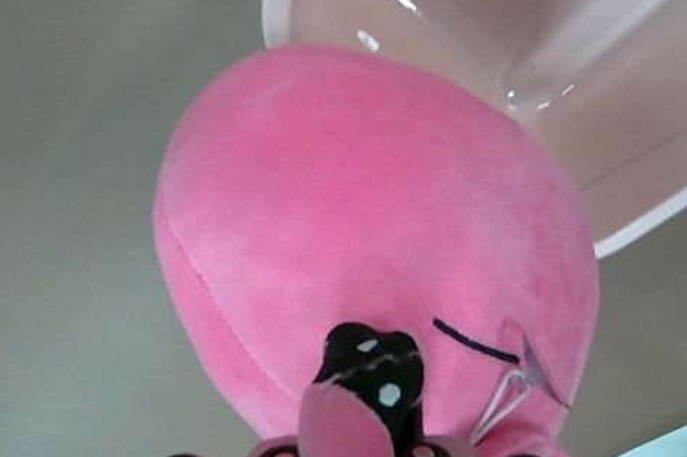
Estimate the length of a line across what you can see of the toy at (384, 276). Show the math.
Physical size ≈ 14.1 cm
Endpoints: (197, 349), (578, 201)
Apparent size = √((578 - 197)² + (349 - 201)²) = 409 px
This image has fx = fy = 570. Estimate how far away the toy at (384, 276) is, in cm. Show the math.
Distance from the camera = focal length × physical size / apparent size = 570 × 14.1 / 409 = 19.7 cm
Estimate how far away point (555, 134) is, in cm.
40.3
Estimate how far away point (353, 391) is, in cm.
12.0
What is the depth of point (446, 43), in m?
0.385
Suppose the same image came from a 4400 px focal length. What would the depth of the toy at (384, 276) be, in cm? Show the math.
Distance from the camera = focal length × physical size / apparent size = 4400 × 14.1 / 409 = 151.7 cm
